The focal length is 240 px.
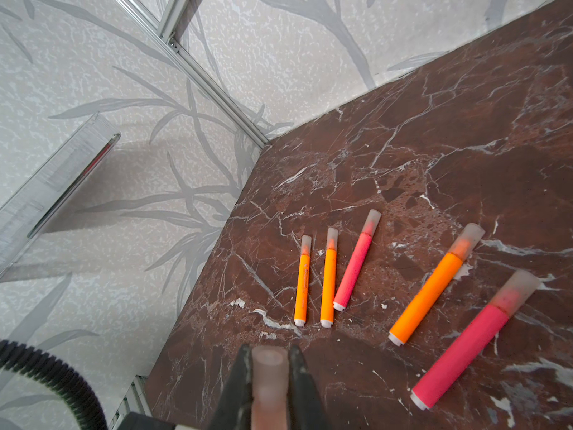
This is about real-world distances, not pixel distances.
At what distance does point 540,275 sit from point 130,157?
725mm

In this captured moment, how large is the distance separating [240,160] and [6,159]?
0.54 metres

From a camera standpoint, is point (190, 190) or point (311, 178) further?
point (190, 190)

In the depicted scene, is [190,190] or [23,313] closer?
[23,313]

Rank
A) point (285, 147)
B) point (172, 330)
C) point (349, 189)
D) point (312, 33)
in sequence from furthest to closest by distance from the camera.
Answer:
point (285, 147), point (172, 330), point (312, 33), point (349, 189)

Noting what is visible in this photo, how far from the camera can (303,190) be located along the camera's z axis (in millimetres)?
505

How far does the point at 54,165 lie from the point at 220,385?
453 millimetres

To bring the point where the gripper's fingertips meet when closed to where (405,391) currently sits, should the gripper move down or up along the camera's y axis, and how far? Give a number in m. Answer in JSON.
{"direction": "down", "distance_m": 0.097}

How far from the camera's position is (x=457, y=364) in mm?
207

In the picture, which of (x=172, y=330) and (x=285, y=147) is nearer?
(x=172, y=330)

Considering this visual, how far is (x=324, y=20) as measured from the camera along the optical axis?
49.4 cm

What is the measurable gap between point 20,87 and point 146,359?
2.060 feet

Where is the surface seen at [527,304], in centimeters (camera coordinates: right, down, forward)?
(19.1, 6.7, 21.0)

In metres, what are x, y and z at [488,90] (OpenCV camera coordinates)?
(0.261, -0.152, 0.341)

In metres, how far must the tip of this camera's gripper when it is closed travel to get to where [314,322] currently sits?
0.25

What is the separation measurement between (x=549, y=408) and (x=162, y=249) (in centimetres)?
67.5

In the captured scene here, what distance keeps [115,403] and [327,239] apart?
2.033ft

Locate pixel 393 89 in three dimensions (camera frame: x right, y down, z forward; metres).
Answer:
(0.201, -0.224, 0.481)

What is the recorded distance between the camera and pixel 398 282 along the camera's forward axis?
0.28 metres

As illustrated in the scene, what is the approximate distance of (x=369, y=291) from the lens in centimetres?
29.7

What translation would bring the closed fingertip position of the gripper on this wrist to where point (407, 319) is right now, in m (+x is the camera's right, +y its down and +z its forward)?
(0.125, 0.043, 0.151)

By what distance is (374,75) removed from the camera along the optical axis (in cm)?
54.7

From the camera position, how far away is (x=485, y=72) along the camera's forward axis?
35.9 centimetres

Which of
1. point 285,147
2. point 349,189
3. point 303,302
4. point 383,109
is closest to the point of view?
point 303,302

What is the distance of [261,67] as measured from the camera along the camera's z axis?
0.62 meters

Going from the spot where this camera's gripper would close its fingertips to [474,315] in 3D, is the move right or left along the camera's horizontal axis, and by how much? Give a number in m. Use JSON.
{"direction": "right", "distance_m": 0.172}

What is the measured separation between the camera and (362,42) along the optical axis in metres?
0.50
